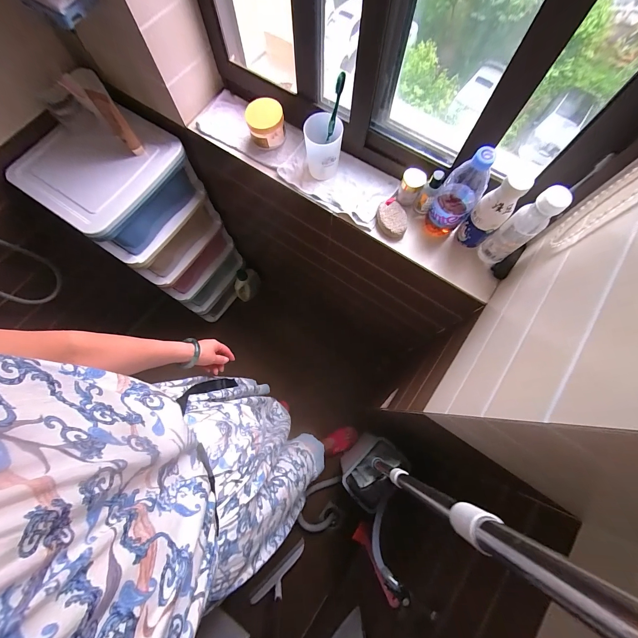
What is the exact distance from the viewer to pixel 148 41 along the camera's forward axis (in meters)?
0.561

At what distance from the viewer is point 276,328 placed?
1.549 meters

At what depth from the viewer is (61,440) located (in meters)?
0.208

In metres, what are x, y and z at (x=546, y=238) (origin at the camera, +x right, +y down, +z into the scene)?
(0.406, -0.143, 0.516)

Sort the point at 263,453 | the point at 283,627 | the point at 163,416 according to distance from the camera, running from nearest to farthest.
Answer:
the point at 163,416 → the point at 263,453 → the point at 283,627

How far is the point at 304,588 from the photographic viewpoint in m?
1.249

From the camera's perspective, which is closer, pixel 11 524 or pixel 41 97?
pixel 11 524

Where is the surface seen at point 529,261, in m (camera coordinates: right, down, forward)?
(0.390, -0.105, 0.534)

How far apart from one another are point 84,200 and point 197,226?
312 mm

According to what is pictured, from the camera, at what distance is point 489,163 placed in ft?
1.496

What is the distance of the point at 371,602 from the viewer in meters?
1.139

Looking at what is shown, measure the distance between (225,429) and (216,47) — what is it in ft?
2.785

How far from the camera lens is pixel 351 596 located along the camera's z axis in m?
1.176

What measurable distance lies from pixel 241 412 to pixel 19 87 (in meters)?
0.953

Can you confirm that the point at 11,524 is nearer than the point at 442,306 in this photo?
Yes

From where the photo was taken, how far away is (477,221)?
54.6 centimetres

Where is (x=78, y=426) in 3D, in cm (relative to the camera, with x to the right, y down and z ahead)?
(-19.5, 8.8, 22.8)

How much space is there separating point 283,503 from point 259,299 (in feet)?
3.641

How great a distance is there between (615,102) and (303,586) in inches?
70.37

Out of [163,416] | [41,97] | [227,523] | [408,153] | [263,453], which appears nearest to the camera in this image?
[163,416]

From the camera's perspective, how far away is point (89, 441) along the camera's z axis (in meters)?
0.225

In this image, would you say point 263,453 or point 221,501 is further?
point 263,453

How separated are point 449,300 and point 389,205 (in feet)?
0.928
